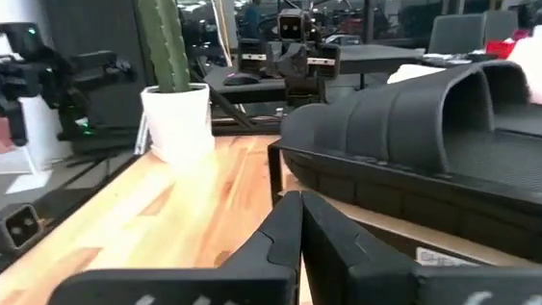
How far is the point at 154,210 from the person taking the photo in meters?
0.470

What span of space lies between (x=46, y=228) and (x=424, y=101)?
497 mm

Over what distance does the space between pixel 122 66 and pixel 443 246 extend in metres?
0.826

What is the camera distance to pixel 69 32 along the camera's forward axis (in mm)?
2802

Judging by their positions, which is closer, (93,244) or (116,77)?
(93,244)

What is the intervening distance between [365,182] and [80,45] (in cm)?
340.3

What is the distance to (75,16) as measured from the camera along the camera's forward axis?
282.6 cm

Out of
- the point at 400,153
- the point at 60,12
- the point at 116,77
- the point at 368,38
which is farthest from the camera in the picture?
the point at 60,12

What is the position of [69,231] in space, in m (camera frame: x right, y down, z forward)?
(-0.275, 0.108, 0.428)

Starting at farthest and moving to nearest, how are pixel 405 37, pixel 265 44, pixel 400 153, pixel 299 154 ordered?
pixel 405 37 > pixel 265 44 > pixel 299 154 > pixel 400 153

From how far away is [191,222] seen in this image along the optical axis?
43.2 cm

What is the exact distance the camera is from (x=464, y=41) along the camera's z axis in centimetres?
300.5

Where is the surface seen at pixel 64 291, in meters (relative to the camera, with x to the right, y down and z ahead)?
(-0.023, 0.016, 0.035)

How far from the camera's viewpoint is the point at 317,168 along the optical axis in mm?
177

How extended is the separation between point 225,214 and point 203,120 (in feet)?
0.860

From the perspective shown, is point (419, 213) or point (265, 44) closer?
point (419, 213)

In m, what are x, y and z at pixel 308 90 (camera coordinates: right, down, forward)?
(0.089, -0.146, 0.737)

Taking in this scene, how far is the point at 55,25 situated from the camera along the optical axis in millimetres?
2732

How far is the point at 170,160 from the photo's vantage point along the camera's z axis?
0.642m

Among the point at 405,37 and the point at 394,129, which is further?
the point at 405,37

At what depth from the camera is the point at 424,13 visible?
3.532 meters

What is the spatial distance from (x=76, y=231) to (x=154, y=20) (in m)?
0.385

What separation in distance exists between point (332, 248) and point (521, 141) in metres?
0.166
